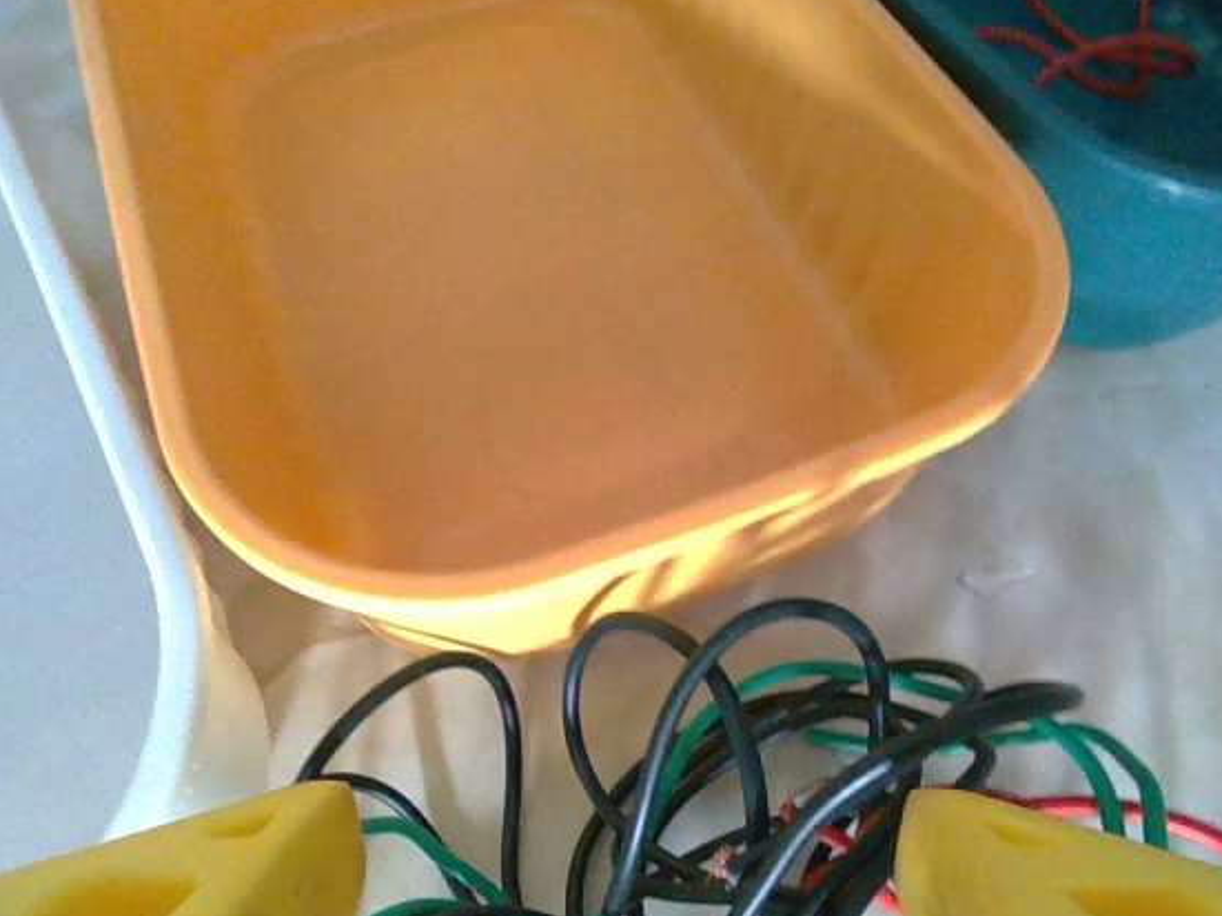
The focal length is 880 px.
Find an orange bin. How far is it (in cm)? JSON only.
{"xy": [559, 296], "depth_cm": 23.2}
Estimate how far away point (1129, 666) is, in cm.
18.8
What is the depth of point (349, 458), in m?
0.208
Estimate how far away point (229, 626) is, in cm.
19.1
